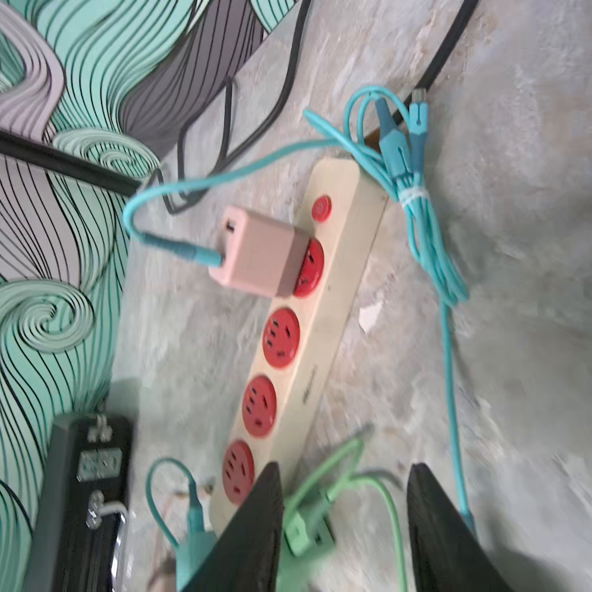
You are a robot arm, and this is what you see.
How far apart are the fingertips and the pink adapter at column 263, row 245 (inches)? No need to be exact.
5
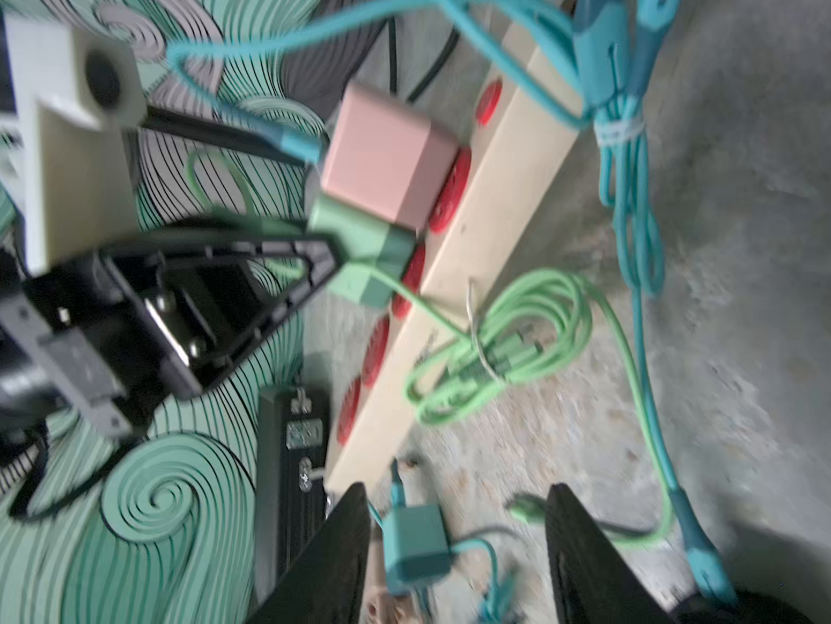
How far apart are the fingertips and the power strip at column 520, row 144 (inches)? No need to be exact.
4
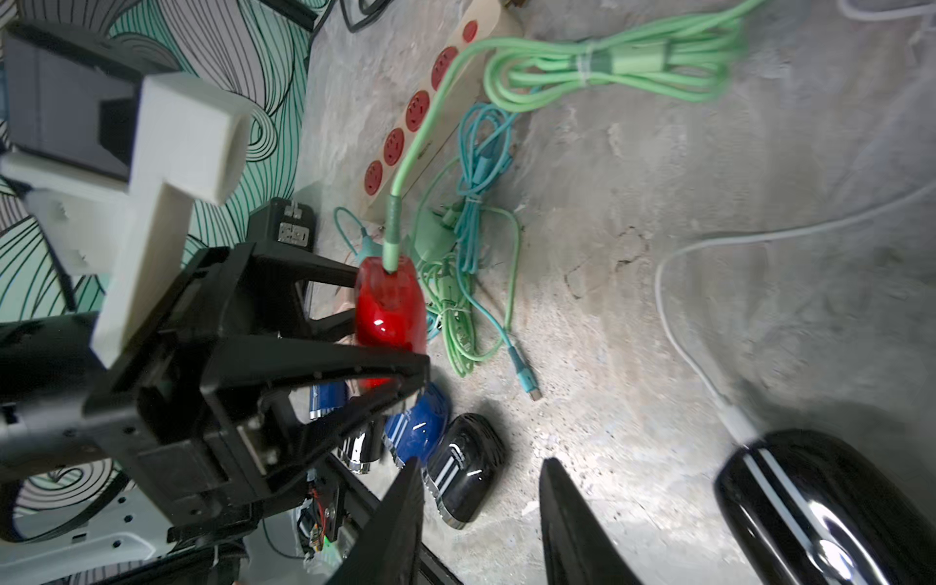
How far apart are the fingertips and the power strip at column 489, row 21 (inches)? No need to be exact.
12
